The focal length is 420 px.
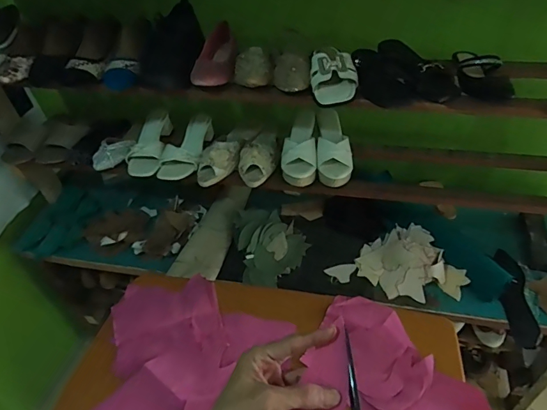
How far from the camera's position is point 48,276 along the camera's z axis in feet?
4.68

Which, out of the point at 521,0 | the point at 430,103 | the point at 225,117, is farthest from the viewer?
the point at 225,117

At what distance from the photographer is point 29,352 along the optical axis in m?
1.39

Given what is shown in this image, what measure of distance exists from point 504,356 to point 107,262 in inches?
51.02

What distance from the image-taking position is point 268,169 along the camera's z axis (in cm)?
101.6

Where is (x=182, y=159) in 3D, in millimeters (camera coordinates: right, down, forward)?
(-228, -115, 1059)

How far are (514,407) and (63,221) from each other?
160.2cm

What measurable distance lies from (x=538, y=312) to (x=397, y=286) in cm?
34.1

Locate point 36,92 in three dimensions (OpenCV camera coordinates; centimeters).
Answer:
(-73.2, -34.9, 132.5)

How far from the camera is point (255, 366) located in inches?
16.05

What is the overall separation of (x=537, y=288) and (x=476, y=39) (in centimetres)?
65.7

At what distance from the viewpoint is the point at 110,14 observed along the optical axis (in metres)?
0.98

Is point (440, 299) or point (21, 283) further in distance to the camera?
point (21, 283)

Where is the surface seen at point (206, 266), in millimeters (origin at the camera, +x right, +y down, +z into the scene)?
(-179, 165, 1125)

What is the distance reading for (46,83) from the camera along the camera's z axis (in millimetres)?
967

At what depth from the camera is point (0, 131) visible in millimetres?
1236

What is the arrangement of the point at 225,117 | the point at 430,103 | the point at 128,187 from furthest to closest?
1. the point at 128,187
2. the point at 225,117
3. the point at 430,103

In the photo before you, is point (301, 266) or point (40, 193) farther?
point (40, 193)

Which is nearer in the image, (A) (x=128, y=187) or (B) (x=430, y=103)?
(B) (x=430, y=103)

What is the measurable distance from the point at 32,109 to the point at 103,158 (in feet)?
1.42

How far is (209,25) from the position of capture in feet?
3.48

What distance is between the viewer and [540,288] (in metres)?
1.01

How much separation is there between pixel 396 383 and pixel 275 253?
47.1cm
